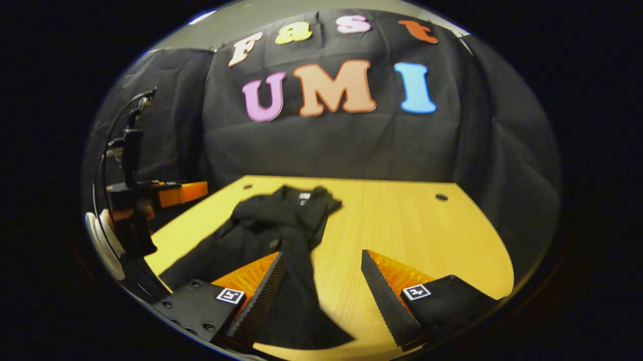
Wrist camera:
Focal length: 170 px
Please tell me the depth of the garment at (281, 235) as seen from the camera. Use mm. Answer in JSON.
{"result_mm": 346}
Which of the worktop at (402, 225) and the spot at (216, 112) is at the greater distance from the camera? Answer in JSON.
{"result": "spot at (216, 112)"}
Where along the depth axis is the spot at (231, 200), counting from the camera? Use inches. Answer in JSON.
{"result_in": 23.1}
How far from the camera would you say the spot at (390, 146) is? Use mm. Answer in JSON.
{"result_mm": 663}
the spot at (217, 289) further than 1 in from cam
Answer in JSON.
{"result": true}
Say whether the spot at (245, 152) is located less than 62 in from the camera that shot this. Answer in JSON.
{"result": true}
